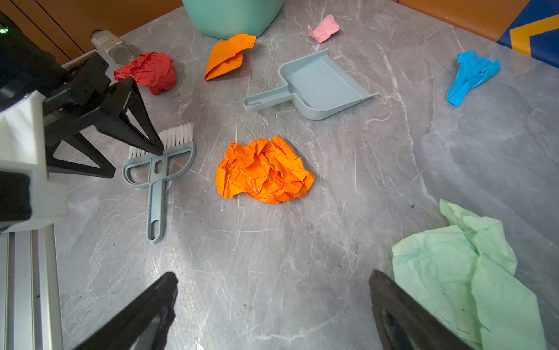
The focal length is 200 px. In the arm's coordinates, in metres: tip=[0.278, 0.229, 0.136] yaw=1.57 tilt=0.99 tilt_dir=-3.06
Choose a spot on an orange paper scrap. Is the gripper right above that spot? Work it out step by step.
Orange paper scrap: at (263, 170)
Going straight down, the gripper lands at: (285, 284)
Error right in the picture ≈ -0.023 m
Error up in the picture ≈ 0.118 m
Picture right, in the arm's axes = (cos(yaw), sin(yaw)) = (cos(1.57), sin(1.57)) = (0.001, 1.000)
Picture up, in the arm's axes = (-sin(yaw), cos(yaw)) = (-1.000, 0.001)
Move = error right · picture right + error up · picture up = -0.023 · (0.001, 1.000) + 0.118 · (-1.000, 0.001) = (-0.118, -0.023) m
Goal = tip + move = (0.278, 0.229) + (-0.118, -0.023) = (0.160, 0.206) m
Length of the move = √((-0.118)² + (-0.023)²) = 0.120 m
Lined up (within 0.02 m)? 0.120 ≥ 0.02, so no
